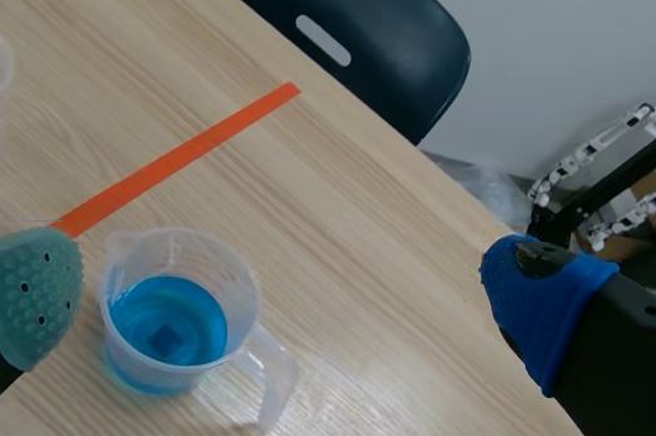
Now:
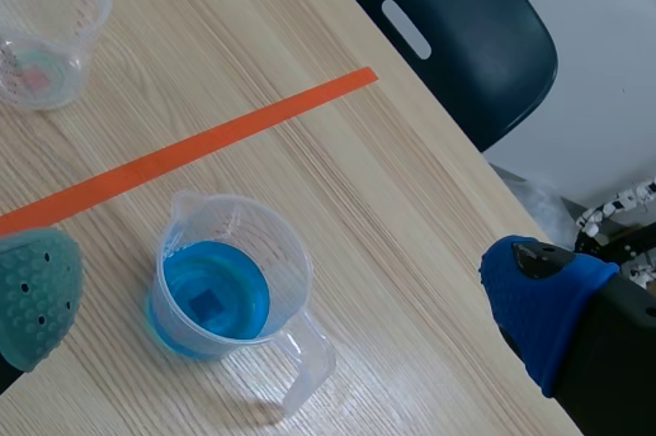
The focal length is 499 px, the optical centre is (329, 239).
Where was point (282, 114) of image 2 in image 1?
[212, 142]
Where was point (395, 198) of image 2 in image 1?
[337, 202]
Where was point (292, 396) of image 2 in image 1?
[266, 411]
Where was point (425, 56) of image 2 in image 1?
[346, 63]
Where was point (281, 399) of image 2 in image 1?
[256, 418]
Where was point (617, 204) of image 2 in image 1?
[561, 171]
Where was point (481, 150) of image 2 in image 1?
[417, 145]
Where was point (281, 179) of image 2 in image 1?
[220, 204]
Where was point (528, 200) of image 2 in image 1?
[478, 184]
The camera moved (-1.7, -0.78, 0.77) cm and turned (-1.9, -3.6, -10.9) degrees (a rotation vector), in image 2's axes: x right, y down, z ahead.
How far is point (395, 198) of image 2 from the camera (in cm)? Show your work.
Same point in image 1: (337, 202)
Lens distortion: small
Corrected for the turn = (337, 202) rotated by (1.9, 3.6, 10.9) degrees = (377, 190)
Shift in x = 377 - 395 = -18 px
Pixels from centre = 377 - 329 = 48 px
Depth = (focal length · move right - pixels from centre · move ahead) / shift = (499 · (-1.7) - 48 · 0.77) / (-18) = (-848.3 - 36.96) / (-18) = -885.26 / (-18) = 49.2 cm
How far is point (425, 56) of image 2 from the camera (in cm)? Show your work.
Same point in image 1: (346, 63)
Lens distortion: small
Corrected for the turn = (346, 63) rotated by (1.9, 3.6, 10.9) degrees = (413, 53)
Shift in x = 413 - 425 = -12 px
Pixels from centre = 413 - 329 = 84 px
Depth = (focal length · move right - pixels from centre · move ahead) / shift = (499 · (-1.7) - 84 · 0.77) / (-12) = (-848.3 - 64.68) / (-12) = -912.98 / (-12) = 76.1 cm
